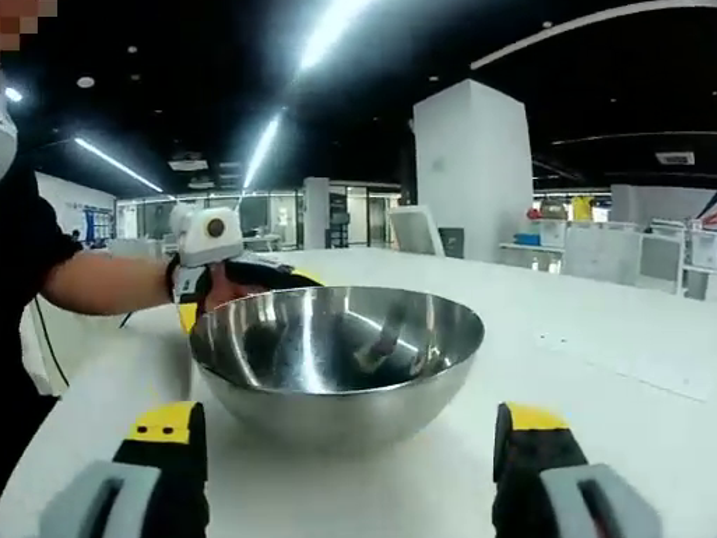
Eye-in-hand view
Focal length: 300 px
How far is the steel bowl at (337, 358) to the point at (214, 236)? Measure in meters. Measured point to point, the steel bowl at (337, 358) and the point at (214, 236) are 0.200 m apart.
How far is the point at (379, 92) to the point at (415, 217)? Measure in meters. Measured point to point, the point at (379, 92) and the point at (415, 217) are 2.742 m apart.
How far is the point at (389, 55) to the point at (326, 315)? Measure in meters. Measured point to point, the point at (389, 55) and the point at (326, 315) are 3.232 m apart.
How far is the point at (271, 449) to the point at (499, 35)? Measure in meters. Measured point to point, the point at (271, 449) and the point at (499, 35) are 3.247 m apart.
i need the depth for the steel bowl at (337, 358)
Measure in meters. The depth of the steel bowl at (337, 358) is 0.234 m.
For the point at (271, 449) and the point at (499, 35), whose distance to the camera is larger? Comparing the point at (499, 35) and the point at (271, 449), the more distant object is the point at (499, 35).
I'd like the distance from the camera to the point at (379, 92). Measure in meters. From where the picture was taken, the point at (379, 92) is about 3.340 m away.
